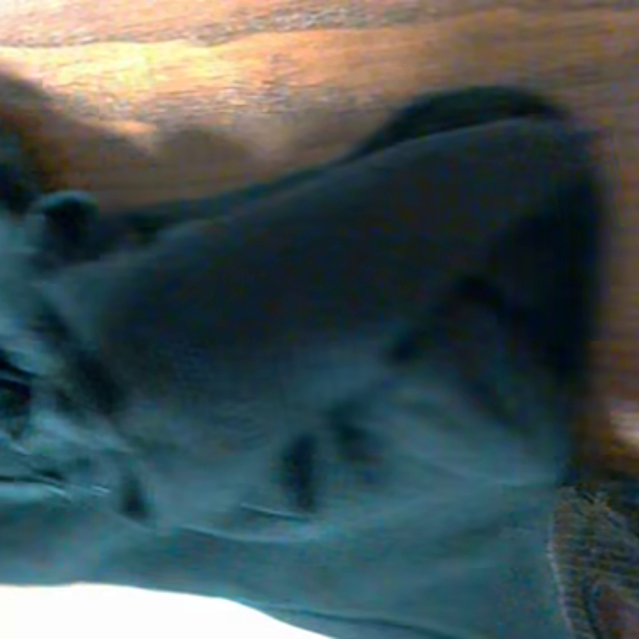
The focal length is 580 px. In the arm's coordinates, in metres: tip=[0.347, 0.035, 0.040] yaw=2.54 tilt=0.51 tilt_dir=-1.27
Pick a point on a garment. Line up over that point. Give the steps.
Garment: pixel (244, 382)
Going straight down, the gripper lands at: (332, 452)
Offset right in the image ≈ -0.018 m
Offset up in the image ≈ 0.016 m
Image right, in the arm's axes = (cos(yaw), sin(yaw)) = (cos(2.54), sin(2.54)) = (-0.824, 0.566)
Image up, in the arm's axes = (-sin(yaw), cos(yaw)) = (-0.566, -0.824)
Move = offset right × image right + offset up × image up = -0.018 × (-0.824, 0.566) + 0.016 × (-0.566, -0.824) = (0.006, -0.023) m
New position = tip + move = (0.347, 0.035) + (0.006, -0.023) = (0.353, 0.012) m
Distance to move = √(0.006² + (-0.023)²) = 0.024 m
Lined up already (within 0.02 m)? 0.024 ≥ 0.02, so no
